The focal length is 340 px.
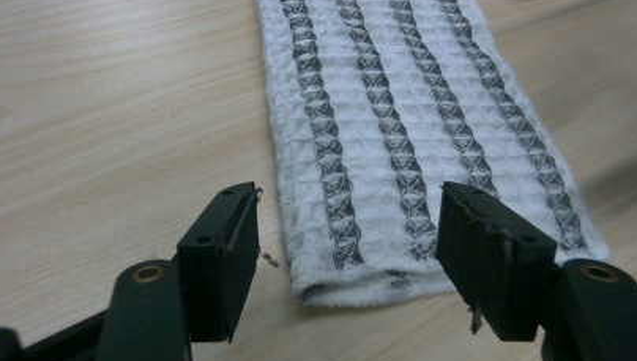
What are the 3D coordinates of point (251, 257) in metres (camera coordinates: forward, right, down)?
(0.093, -0.018, 0.021)

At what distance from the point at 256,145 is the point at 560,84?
0.598ft

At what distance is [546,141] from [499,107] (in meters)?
0.029

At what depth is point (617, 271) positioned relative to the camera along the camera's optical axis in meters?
0.063

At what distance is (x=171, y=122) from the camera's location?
157mm

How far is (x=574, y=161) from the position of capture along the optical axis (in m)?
0.175

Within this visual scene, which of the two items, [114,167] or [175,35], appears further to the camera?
[175,35]

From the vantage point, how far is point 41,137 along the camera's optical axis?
146mm

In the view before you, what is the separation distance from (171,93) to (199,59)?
26mm

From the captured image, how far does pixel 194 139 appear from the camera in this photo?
0.155 metres

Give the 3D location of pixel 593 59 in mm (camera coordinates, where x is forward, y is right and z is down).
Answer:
(215, 176, -78)

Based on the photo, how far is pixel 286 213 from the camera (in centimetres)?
14.2

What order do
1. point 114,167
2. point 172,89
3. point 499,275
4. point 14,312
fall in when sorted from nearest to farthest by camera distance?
1. point 499,275
2. point 14,312
3. point 114,167
4. point 172,89

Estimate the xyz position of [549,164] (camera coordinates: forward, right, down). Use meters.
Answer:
(0.170, 0.116, -0.008)

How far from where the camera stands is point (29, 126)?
147 mm

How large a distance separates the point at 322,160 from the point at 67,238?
10.5 cm

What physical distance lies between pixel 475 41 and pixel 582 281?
186mm

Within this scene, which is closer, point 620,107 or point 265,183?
point 265,183

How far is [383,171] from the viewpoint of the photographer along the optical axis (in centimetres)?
15.7

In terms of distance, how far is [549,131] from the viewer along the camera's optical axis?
0.182 metres

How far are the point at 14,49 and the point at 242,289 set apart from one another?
0.176 metres

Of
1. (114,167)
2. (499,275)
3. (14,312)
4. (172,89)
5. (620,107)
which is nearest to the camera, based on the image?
(499,275)

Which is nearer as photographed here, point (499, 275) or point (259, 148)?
point (499, 275)
